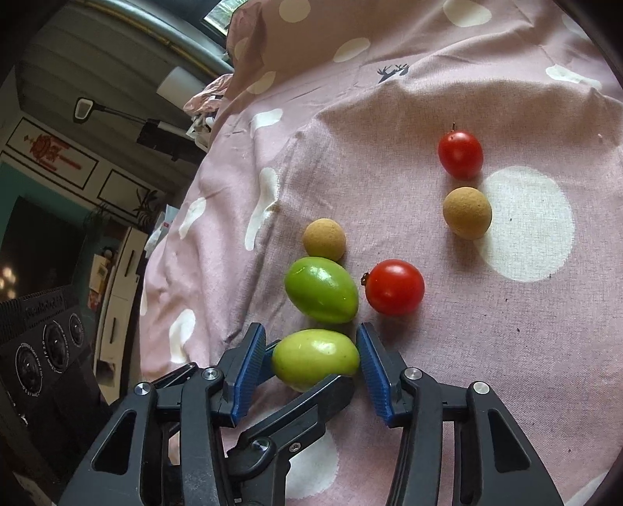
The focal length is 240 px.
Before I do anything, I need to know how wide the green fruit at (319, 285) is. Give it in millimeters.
42mm
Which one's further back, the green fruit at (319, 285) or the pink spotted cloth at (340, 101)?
the pink spotted cloth
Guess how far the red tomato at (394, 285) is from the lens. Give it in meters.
0.102m
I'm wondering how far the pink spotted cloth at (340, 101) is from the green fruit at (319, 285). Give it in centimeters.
15.5cm
